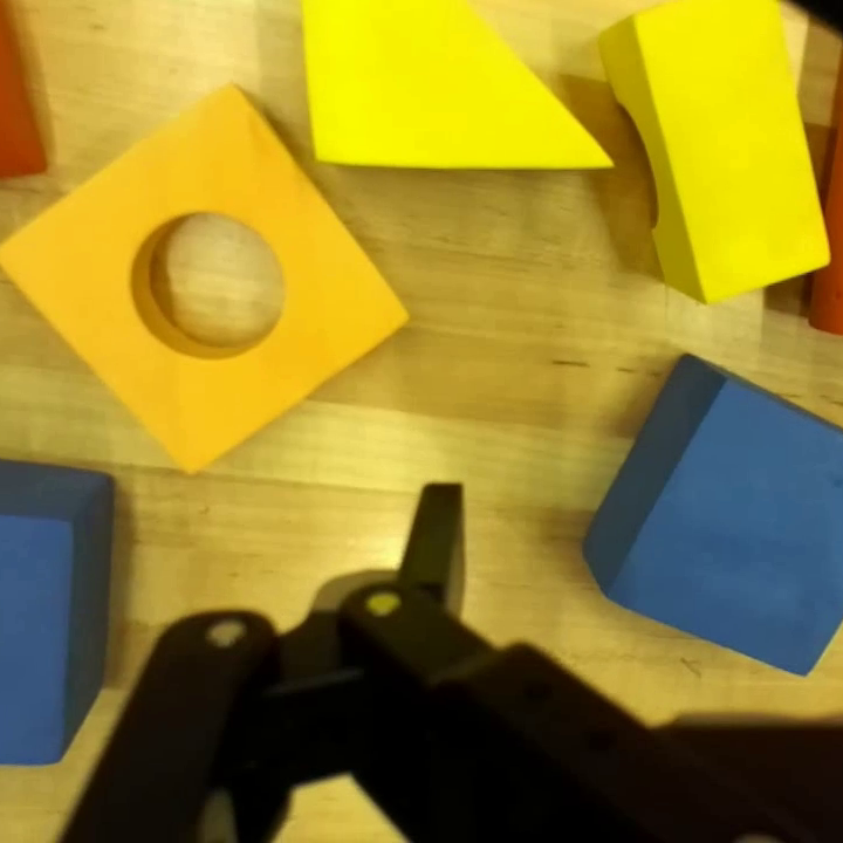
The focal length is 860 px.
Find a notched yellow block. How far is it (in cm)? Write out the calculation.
Pixel: (696, 54)
Edge pixels: (651, 163), (800, 121)
Size in the image = sqrt((800 - 651)^2 + (163 - 121)^2) = 155 px
Physical size: about 4.0 cm
Depth = focal length * physical size / size in the image = 860 * 4.0 / 155 = 22.2 cm
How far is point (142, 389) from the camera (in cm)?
22.7
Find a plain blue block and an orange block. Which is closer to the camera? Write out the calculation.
Plain blue block: at (758, 505), depth: about 25.5 cm
Orange block: at (206, 393), depth: about 23.1 cm
Compare the depths: 23.1 < 25.5
Closer: orange block
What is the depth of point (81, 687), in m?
0.251
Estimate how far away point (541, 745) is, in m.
0.081
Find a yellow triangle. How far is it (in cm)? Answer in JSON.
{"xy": [425, 95], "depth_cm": 20.9}
